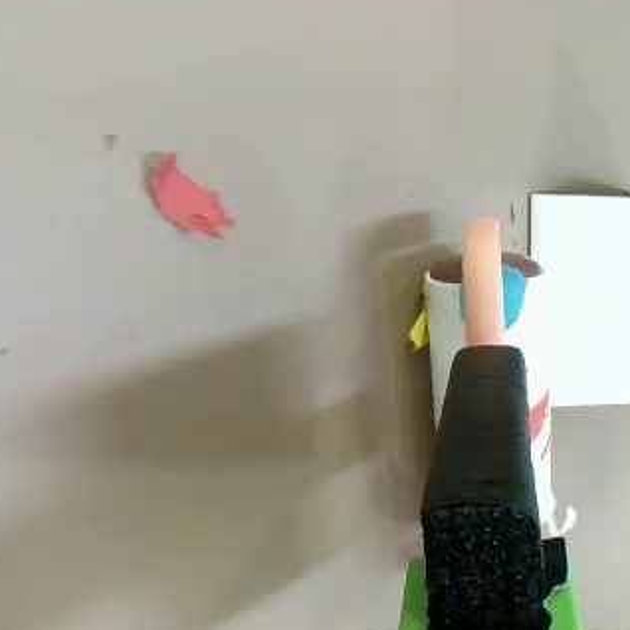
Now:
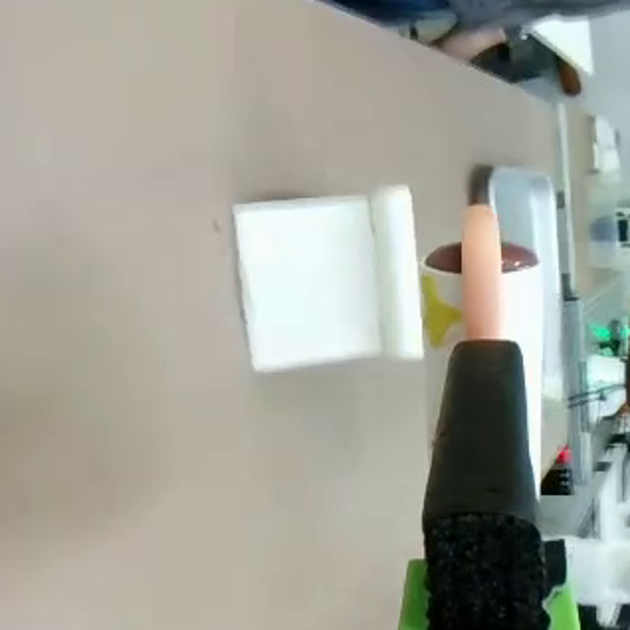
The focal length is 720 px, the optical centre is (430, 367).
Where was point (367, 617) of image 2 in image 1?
out of view
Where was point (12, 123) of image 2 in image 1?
[256, 33]
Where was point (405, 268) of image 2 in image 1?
out of view
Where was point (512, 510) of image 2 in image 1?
on the gripper
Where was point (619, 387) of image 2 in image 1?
out of view
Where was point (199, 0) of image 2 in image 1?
out of view
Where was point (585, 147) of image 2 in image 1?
out of view
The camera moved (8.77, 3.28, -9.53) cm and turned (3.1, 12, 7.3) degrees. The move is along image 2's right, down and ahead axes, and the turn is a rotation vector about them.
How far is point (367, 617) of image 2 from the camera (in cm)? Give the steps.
In image 1: out of view, so can't triangulate
Estimated depth ≈ 58.0 cm
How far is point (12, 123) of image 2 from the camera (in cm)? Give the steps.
In image 1: (256, 33)
Lens distortion: too large to triangulate
Estimated depth ≈ 27.1 cm
